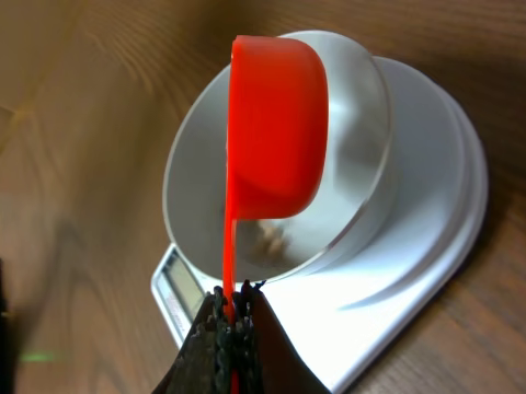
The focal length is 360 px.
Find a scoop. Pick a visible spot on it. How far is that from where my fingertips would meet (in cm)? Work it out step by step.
Where the fingertips would meet: at (223, 325), depth ≈ 9.5 cm
Scoop: at (277, 100), depth ≈ 9.9 cm
Ahead = object depth - fingertip depth = 9.9 - 9.5 = 0.4 cm
Right of the fingertips ≈ 1.5 cm
Down from the fingertips ≈ -6.1 cm
Straight-line distance = √(ahead² + right² + down²) = √(0.4² + 1.5² + (-6.1)²) = 6.3 cm
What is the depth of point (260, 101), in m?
0.10
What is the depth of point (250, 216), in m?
0.11
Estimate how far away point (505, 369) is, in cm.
14.4
